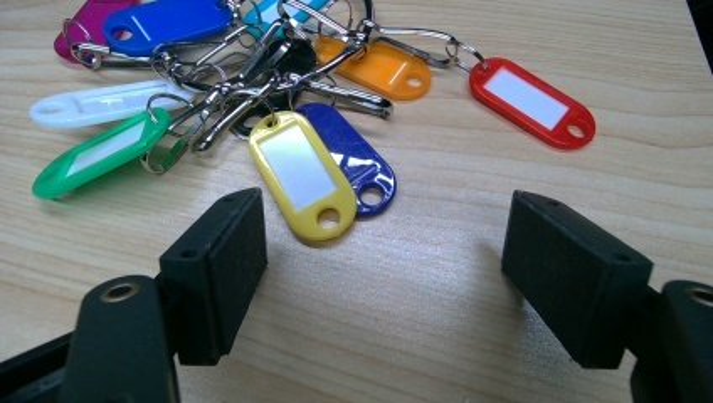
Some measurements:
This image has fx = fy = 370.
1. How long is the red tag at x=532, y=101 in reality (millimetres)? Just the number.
48
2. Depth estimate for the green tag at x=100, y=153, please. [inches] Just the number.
4.3
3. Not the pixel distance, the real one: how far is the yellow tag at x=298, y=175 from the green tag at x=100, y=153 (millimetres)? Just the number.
60
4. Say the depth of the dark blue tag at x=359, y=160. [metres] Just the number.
0.117
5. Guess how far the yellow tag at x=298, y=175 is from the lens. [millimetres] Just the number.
112
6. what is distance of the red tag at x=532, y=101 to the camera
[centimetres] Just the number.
13.1
